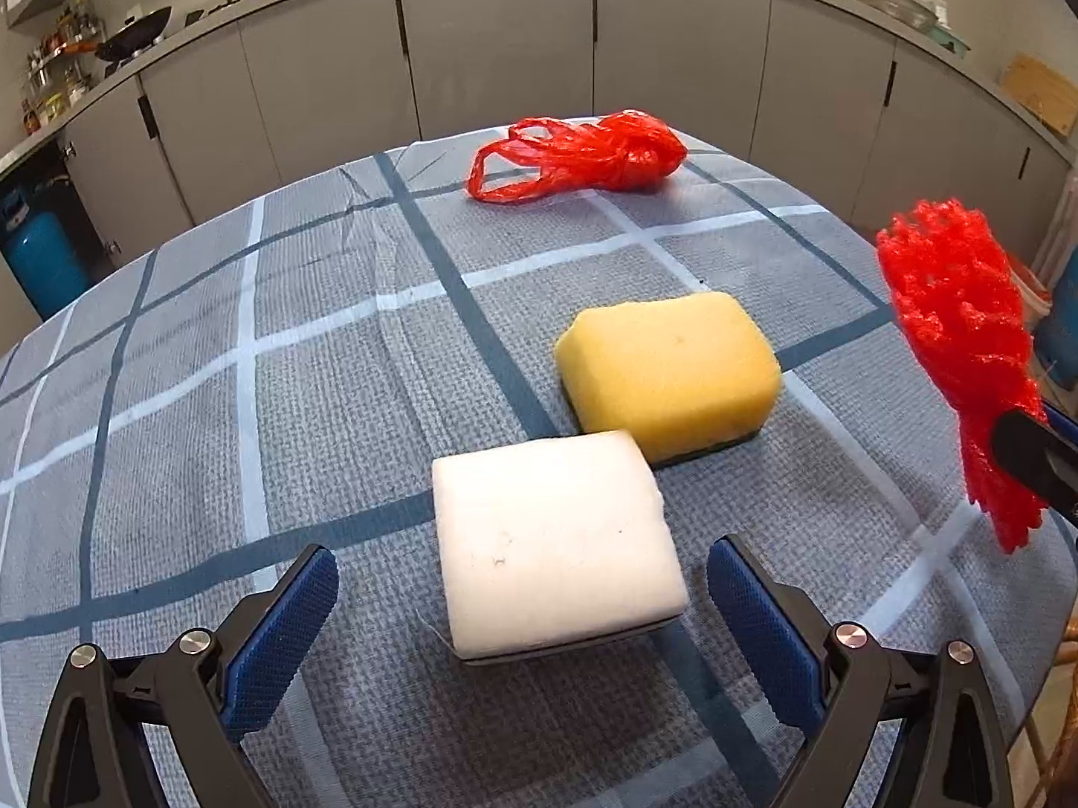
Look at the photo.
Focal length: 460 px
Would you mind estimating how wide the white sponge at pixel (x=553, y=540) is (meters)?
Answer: Just about 0.056 meters.
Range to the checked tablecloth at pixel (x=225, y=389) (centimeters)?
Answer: That's 17.6 centimeters.
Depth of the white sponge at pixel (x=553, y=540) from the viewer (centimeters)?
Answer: Roughly 10.6 centimeters.
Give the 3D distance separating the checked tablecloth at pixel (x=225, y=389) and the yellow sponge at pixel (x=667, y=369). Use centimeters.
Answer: Straight line: 18.1 centimeters.
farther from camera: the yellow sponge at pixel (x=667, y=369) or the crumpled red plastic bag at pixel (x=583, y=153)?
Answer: The crumpled red plastic bag is more distant.
